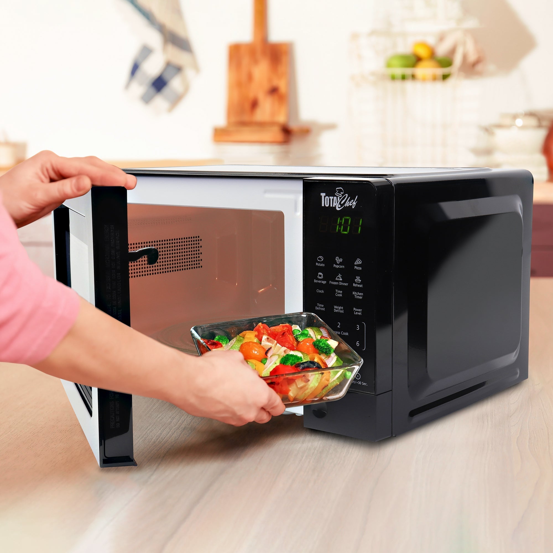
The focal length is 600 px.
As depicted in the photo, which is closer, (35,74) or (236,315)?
(236,315)

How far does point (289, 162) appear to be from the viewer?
2.67 metres

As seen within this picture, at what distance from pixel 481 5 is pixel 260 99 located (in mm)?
1000

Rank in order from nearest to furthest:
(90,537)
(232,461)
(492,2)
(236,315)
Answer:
(90,537) < (232,461) < (236,315) < (492,2)

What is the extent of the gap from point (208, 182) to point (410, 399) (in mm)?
382

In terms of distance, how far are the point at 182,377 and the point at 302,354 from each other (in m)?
0.15

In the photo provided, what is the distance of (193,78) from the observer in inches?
110

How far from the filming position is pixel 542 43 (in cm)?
252

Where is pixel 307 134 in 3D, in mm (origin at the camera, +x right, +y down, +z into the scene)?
(140, -640, 2717)

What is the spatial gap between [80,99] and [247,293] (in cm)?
216

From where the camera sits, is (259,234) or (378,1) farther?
(378,1)

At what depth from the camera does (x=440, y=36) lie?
2.42 m

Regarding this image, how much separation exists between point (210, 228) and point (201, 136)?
5.89ft

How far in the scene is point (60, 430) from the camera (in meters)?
0.76

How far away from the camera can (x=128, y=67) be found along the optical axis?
2.88 m

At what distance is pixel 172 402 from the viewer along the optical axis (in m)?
0.54

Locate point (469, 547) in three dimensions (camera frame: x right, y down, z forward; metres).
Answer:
(0.16, 0.23, 0.51)

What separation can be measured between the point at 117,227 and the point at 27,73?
276cm

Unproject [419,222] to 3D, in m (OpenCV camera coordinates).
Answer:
(0.17, -0.06, 0.71)

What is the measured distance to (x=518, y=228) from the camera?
0.88 meters

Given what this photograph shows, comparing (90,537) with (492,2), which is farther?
(492,2)

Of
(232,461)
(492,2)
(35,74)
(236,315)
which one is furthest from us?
(35,74)

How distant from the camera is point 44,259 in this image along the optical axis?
7.38 feet
